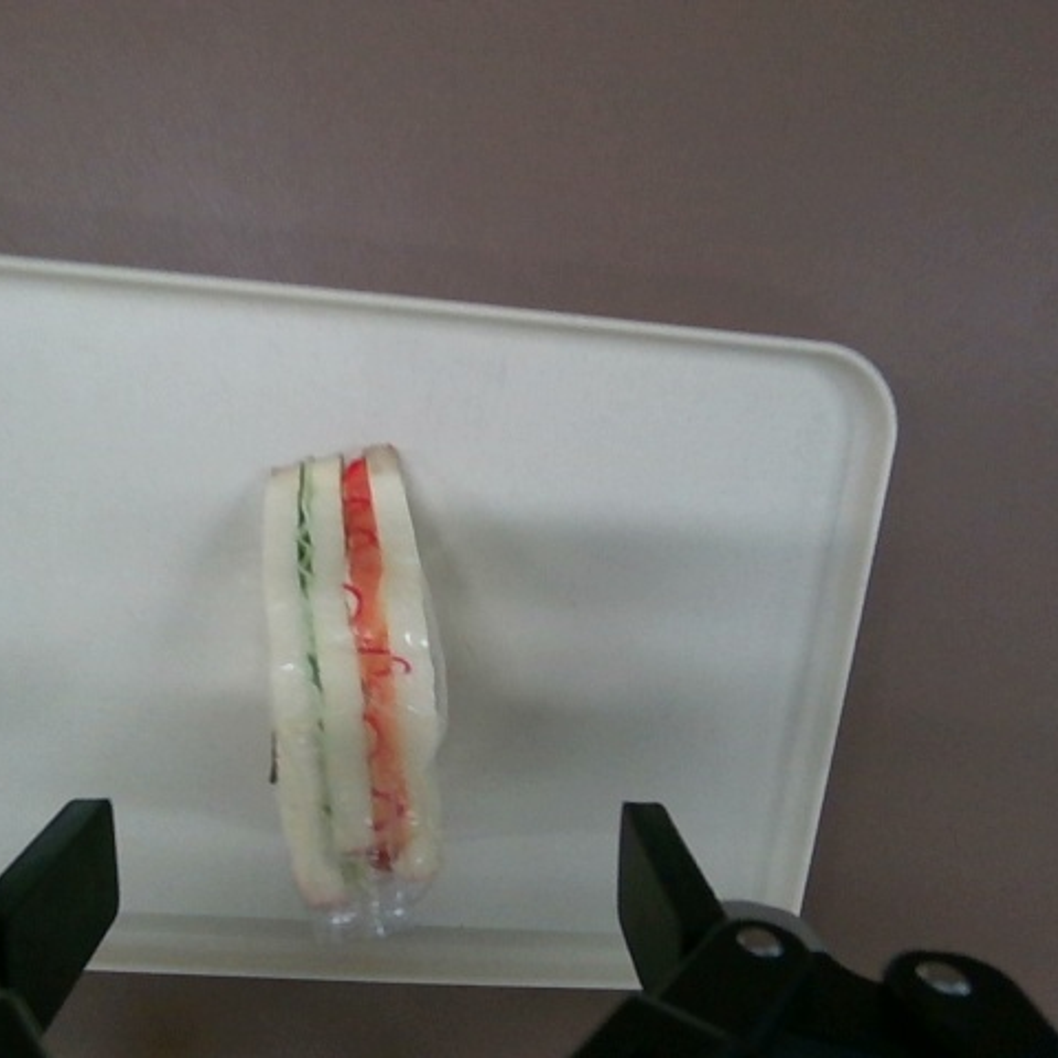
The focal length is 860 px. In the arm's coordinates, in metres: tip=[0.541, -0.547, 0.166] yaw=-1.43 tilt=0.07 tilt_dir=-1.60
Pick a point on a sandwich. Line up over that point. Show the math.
Sandwich: pixel (355, 686)
Where the gripper would land: (374, 653)
Error right in the picture ≈ -0.006 m
Error up in the picture ≈ -0.009 m
Picture right, in the arm's axes = (cos(yaw), sin(yaw)) = (cos(-1.43), sin(-1.43)) = (0.140, -0.990)
Picture up, in the arm's axes = (-sin(yaw), cos(yaw)) = (0.990, 0.140)
Move = error right × picture right + error up × picture up = -0.006 × (0.140, -0.990) + (-0.009) × (0.990, 0.140) = (-0.010, 0.005) m
Target = tip + move = (0.541, -0.547) + (-0.010, 0.005) = (0.531, -0.542) m
Distance to move = √((-0.010)² + 0.005²) = 0.011 m
Lined up before moving (within 0.02 m)? 0.011 < 0.02, so yes
